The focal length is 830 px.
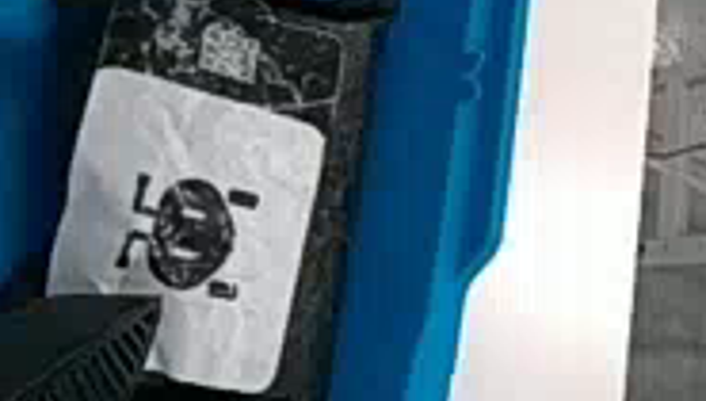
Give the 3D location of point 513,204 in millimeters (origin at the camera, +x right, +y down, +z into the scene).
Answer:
(66, 2, 335)

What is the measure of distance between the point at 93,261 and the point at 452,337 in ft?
0.286

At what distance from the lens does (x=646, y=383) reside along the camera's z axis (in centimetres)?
172.4

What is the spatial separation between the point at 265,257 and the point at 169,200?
0.091ft

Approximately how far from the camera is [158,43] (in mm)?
201

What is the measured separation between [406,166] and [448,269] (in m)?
0.032

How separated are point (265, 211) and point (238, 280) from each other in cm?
1.8

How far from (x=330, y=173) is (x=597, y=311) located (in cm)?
19.1

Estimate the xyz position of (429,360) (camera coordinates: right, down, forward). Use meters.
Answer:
(0.019, 0.040, 0.206)

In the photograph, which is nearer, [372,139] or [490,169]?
[490,169]

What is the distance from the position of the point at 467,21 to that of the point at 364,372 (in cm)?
9.8

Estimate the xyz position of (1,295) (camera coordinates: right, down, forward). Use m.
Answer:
(-0.082, 0.022, 0.207)

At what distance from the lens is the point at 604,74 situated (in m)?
0.386

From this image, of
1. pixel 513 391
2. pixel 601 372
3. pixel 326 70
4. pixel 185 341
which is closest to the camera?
pixel 185 341

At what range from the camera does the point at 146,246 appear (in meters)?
0.198

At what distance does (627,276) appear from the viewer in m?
0.384

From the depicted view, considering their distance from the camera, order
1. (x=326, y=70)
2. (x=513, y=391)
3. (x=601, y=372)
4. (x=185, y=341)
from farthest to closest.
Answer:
(x=601, y=372) → (x=513, y=391) → (x=326, y=70) → (x=185, y=341)

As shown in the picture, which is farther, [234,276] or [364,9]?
[364,9]

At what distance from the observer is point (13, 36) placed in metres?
0.213

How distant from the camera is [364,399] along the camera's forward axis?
21.2 centimetres

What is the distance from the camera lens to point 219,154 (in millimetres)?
207

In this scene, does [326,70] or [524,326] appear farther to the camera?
[524,326]

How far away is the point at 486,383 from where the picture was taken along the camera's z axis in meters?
0.316
